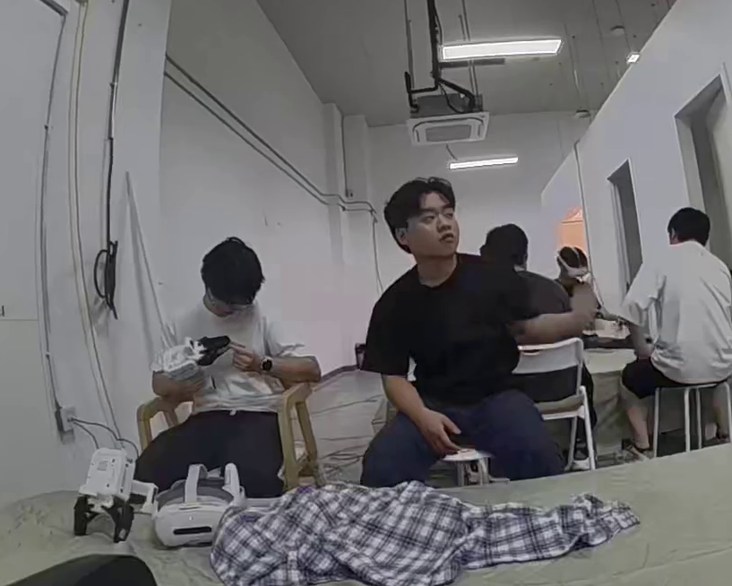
- depth of the surface at <499, 31>
(in metres)
- approximately 7.16 metres
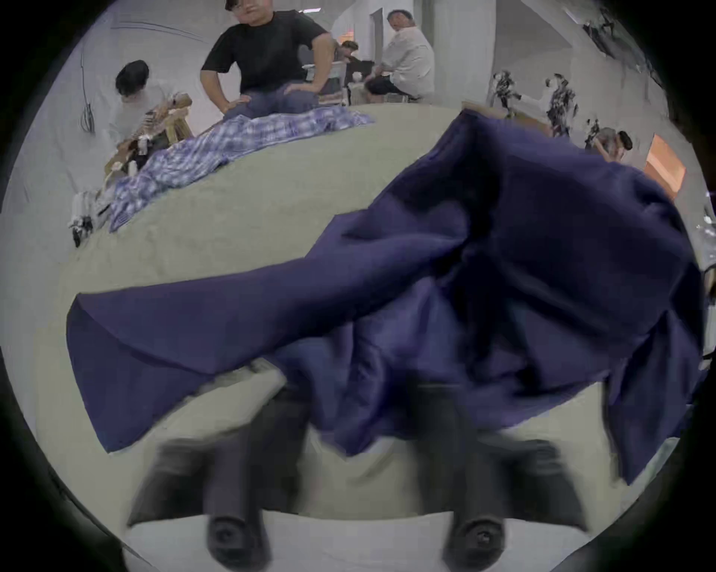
- depth of the surface at <253, 135>
(in metres)
- approximately 0.32 metres
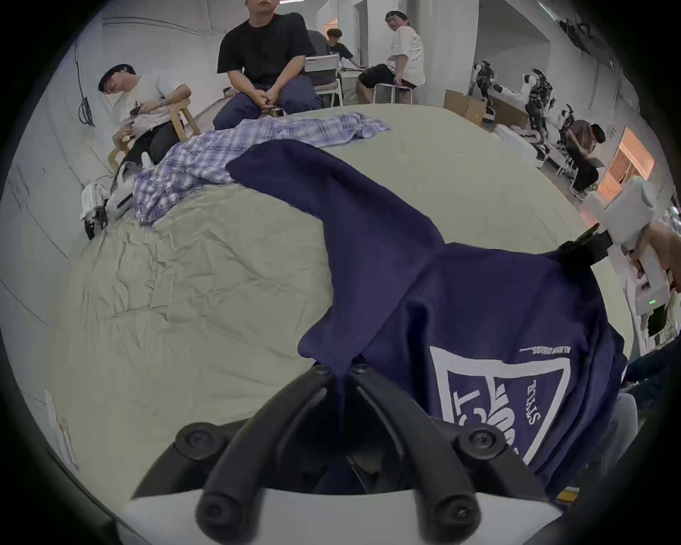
- depth of the surface at <281, 353>
(in metres)
- approximately 0.18 metres
